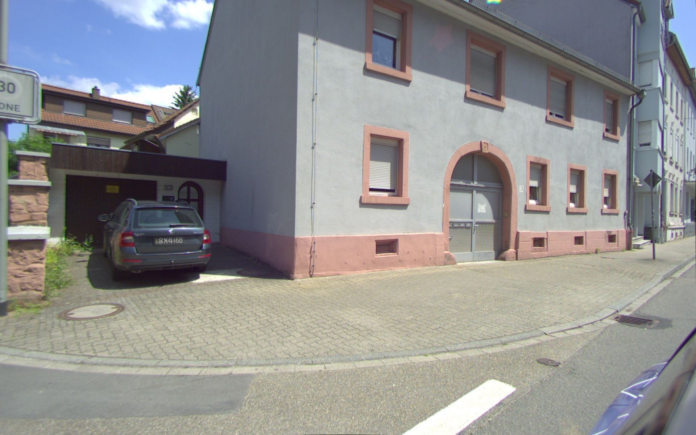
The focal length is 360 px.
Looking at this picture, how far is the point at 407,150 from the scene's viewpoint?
8977 mm

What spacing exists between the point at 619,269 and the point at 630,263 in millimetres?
1297

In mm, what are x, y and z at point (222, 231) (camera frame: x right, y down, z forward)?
(-4042, 570, 12003)

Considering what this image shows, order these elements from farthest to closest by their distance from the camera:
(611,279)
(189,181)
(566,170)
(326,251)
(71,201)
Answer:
(566,170) → (189,181) → (71,201) → (611,279) → (326,251)

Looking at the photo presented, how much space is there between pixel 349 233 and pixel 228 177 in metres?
5.25

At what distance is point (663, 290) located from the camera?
748 centimetres

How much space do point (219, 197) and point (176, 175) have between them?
68.1 inches

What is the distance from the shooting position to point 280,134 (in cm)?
813

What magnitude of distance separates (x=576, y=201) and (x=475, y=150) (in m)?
6.32

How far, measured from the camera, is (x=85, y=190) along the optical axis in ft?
33.1

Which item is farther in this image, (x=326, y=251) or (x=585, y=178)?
(x=585, y=178)

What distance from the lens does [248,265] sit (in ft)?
28.6

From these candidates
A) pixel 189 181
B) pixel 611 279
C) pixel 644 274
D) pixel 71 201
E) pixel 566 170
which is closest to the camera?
pixel 611 279

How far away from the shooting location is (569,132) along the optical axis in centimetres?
1293

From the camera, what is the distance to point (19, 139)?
17.3 metres

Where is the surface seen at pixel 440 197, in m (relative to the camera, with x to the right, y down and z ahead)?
(2.60, -0.42, 9.62)

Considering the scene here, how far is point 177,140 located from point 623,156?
18572 mm

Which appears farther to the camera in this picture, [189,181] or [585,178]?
[585,178]

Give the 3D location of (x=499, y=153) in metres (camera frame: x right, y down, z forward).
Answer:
(4.74, -1.76, 10.90)

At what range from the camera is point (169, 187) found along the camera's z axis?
36.7 feet

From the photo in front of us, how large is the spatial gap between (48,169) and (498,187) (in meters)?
12.7

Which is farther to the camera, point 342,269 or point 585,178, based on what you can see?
point 585,178

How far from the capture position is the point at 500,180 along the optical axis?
1180cm
